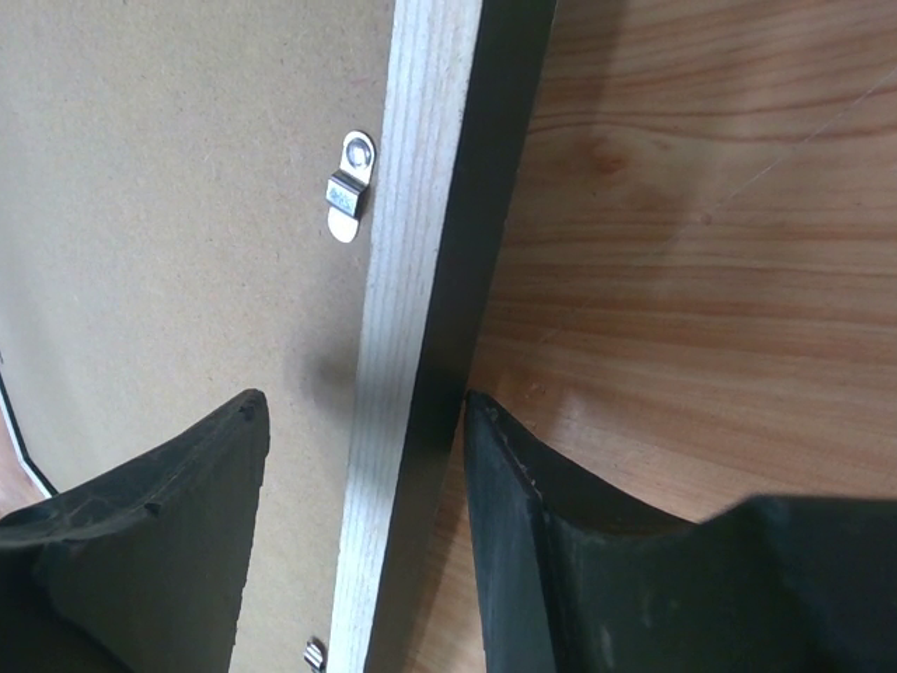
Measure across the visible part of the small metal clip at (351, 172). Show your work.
Actual size ≈ 2.5 cm
Edge pixels: (335, 237), (361, 132)
Size in the image = √((361 − 335)² + (237 − 132)²) = 108 px
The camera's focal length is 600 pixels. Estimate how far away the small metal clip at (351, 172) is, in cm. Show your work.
Distance from the camera = focal length × actual size ÷ size in the image = 600 × 2.5 ÷ 108 = 13.9 cm
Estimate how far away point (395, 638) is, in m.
0.187
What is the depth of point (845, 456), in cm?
11.8
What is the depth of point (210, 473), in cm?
9.9
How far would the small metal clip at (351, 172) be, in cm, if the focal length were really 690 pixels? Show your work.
Distance from the camera = focal length × actual size ÷ size in the image = 690 × 2.5 ÷ 108 = 16.0 cm
